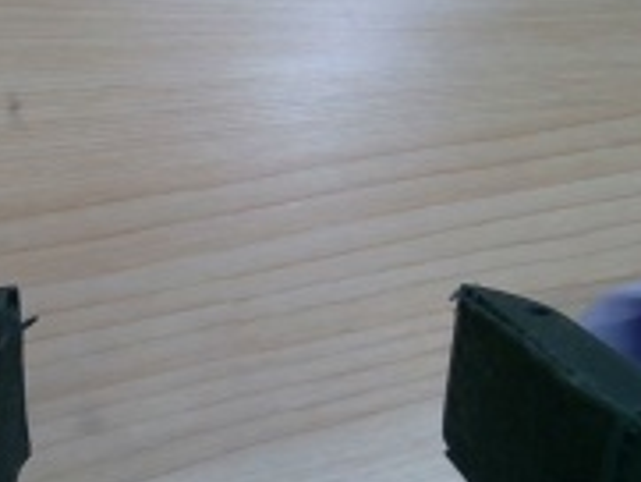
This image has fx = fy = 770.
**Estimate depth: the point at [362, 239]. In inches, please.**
Its depth is about 8.2in.

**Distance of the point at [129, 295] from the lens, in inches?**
Depth: 7.0in.

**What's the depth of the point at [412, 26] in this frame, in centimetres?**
Close to 28.3cm.

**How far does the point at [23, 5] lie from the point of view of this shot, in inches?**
Approximately 9.5in.

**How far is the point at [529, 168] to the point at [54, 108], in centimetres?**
It's about 14.0cm.

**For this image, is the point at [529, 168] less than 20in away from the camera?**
Yes

